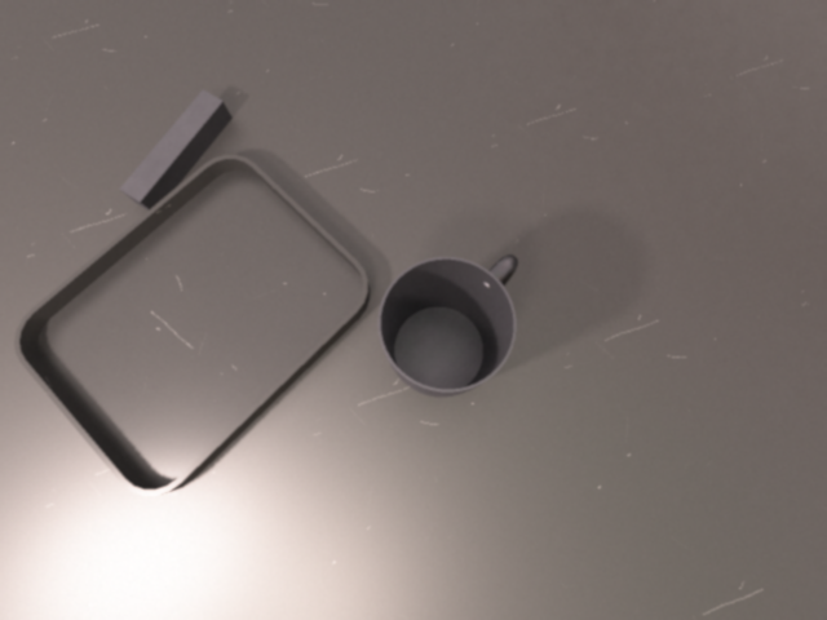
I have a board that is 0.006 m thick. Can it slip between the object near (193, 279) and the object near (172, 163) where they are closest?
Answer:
Yes
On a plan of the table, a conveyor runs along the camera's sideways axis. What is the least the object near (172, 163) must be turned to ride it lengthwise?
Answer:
Roughly 58°
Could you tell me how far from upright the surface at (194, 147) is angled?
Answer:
Roughly 1°
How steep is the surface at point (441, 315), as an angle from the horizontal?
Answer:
Roughly 0°
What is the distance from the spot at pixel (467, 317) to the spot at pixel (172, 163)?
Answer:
Roughly 0.251 m
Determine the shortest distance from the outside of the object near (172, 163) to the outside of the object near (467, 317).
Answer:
Roughly 0.210 m
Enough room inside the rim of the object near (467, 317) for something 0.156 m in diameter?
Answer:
No
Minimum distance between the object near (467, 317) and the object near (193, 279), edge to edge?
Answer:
Roughly 0.027 m
